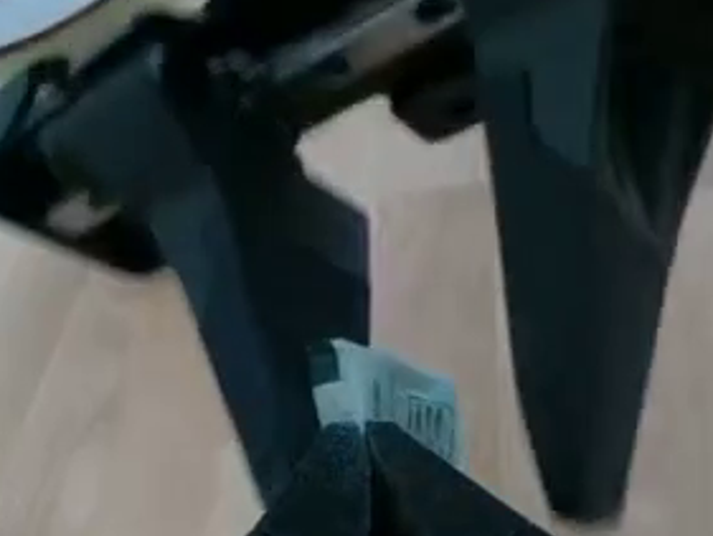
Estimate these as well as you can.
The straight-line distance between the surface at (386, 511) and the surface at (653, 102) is 7 cm.
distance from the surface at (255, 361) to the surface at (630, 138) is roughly 6 cm
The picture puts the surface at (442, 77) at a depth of 15 cm.
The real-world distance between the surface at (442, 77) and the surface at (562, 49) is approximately 5 cm.
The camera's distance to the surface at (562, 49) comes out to 10 cm.
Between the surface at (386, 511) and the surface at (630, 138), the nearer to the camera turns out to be the surface at (386, 511).
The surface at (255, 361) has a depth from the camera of 12 cm.
